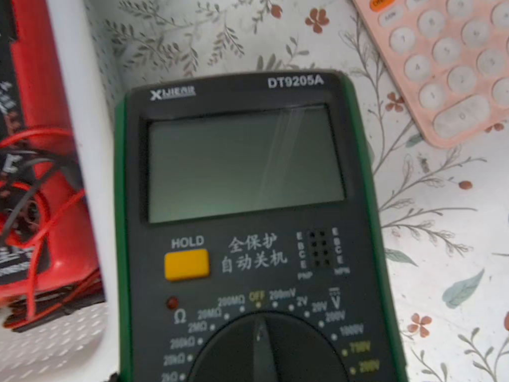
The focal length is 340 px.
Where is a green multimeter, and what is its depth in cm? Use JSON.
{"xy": [247, 228], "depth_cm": 9.2}
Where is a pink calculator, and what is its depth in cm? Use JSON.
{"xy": [450, 30], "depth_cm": 22.7}
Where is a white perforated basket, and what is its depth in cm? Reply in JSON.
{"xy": [102, 185], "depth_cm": 15.3}
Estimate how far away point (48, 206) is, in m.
0.183
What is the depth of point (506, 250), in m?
0.225
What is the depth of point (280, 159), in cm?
10.0
